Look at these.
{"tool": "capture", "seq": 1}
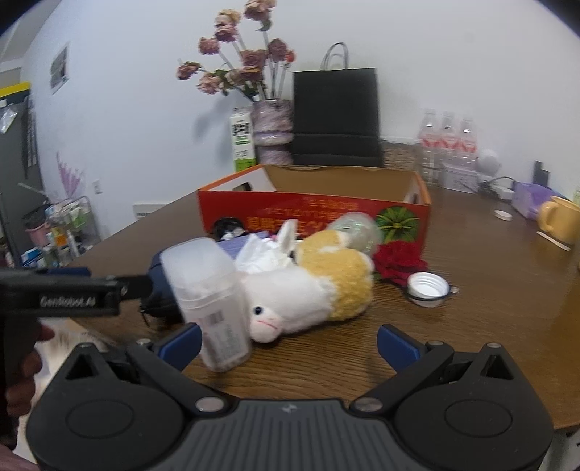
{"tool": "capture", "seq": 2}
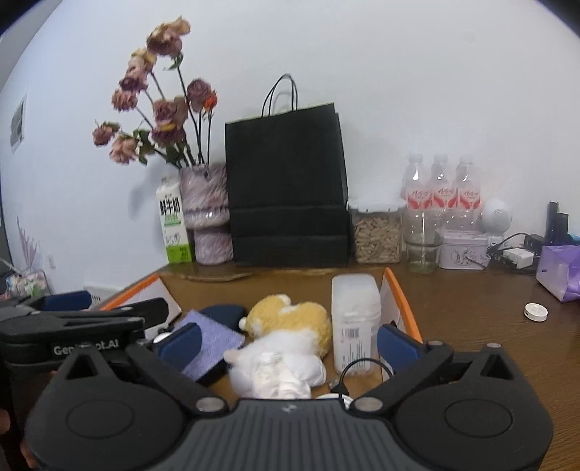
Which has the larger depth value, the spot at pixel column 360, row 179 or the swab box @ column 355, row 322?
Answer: The spot at pixel column 360, row 179
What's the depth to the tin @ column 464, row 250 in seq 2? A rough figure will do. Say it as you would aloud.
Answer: Four hundred fifty-three millimetres
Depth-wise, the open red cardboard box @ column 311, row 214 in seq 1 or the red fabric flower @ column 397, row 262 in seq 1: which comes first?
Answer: The red fabric flower
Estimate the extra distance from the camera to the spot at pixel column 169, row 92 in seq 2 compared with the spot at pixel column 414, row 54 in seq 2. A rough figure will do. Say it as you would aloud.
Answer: One hundred ninety-eight millimetres
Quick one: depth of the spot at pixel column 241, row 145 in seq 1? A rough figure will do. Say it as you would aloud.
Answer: Eight hundred fifty millimetres
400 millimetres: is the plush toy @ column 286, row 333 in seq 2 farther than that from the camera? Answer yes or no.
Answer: No
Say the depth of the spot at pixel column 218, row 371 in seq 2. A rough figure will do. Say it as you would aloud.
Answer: Two hundred forty-five millimetres
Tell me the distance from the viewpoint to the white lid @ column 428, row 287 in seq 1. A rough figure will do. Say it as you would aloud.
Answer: Two hundred forty-two millimetres
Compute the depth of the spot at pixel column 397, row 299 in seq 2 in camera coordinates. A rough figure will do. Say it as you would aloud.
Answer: Two hundred forty-eight millimetres
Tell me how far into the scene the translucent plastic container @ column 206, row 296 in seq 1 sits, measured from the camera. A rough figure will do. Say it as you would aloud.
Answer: One hundred fifty-six millimetres
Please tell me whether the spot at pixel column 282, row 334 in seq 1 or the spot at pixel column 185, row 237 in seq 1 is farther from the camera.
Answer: The spot at pixel column 185, row 237 in seq 1
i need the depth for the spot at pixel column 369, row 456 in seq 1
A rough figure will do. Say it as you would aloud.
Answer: Thirty-nine millimetres
